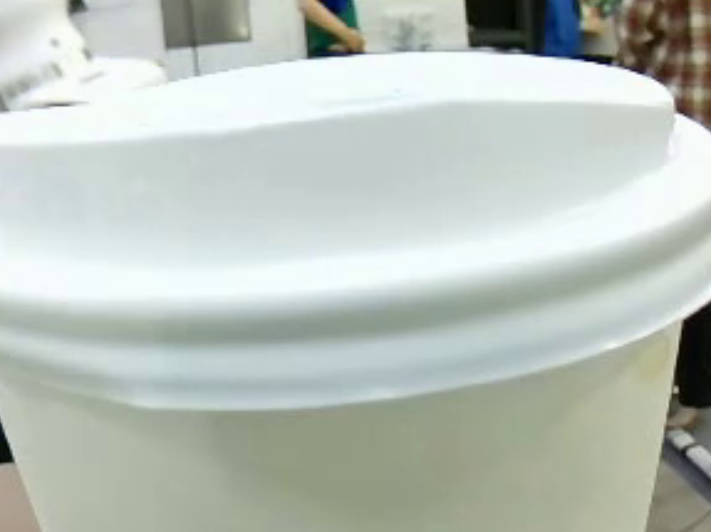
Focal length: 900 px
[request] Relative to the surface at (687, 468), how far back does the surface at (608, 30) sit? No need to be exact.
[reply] around 6 feet
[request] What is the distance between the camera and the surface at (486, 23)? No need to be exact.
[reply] around 21 feet
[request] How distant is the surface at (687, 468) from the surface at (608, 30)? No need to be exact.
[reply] around 9 feet
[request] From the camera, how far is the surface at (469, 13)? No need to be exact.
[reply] around 21 feet
